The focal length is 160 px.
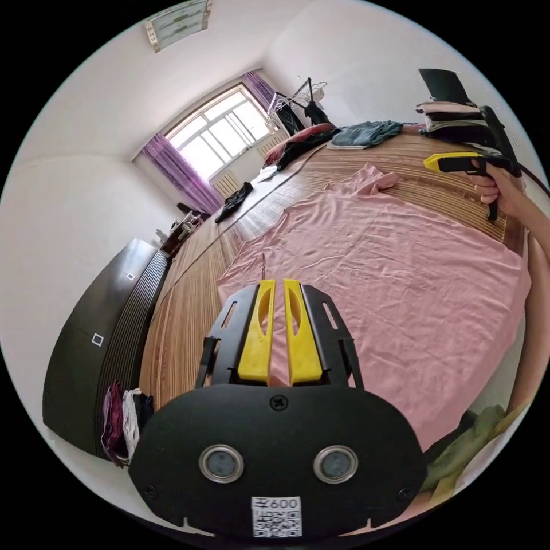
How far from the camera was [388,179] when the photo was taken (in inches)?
20.82

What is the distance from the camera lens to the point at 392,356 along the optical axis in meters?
0.28

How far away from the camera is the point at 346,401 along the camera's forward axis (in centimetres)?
4.7

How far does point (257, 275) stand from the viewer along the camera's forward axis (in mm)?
721

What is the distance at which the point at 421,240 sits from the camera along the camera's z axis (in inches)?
14.19

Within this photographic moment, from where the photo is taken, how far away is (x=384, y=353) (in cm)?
29.7

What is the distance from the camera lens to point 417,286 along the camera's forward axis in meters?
0.32

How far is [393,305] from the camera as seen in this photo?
0.34 metres

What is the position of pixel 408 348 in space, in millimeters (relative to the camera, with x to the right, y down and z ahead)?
(285, 150, 269)

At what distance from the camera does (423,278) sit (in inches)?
12.54
